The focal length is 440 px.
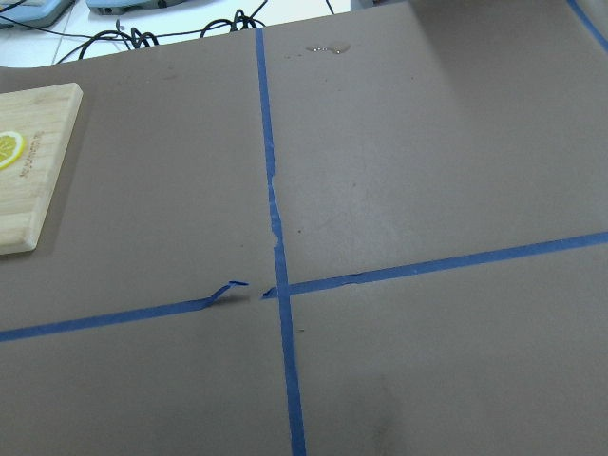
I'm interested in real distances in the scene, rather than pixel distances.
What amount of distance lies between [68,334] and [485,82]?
52.8 centimetres

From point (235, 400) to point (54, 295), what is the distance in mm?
199

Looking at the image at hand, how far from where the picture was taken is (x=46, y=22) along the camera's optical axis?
0.930m

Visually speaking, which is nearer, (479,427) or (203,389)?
(479,427)

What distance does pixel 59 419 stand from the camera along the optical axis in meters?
0.324

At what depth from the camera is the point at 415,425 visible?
11.82 inches

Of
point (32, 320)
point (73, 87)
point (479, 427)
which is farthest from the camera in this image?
point (73, 87)

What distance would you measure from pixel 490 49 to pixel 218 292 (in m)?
0.480

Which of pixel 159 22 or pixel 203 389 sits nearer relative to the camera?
pixel 203 389

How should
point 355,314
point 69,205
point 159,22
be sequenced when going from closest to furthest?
point 355,314, point 69,205, point 159,22

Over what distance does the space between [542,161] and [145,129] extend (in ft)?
1.474

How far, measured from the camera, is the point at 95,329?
0.369 metres

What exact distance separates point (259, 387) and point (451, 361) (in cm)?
14.4

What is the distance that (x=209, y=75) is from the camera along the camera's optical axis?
0.604m

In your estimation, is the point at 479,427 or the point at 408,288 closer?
the point at 479,427

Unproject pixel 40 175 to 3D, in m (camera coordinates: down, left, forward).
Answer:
(-0.055, 0.283, 0.469)

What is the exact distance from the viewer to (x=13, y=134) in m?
0.516

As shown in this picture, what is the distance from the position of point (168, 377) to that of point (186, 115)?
33.5 cm

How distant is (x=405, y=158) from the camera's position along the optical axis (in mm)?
468

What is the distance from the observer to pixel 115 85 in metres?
0.604

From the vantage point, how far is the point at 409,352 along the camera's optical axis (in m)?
0.333

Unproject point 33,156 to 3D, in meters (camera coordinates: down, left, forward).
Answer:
(-0.078, 0.303, 0.489)

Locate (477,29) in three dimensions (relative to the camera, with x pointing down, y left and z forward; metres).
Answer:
(-0.278, -0.243, 0.620)
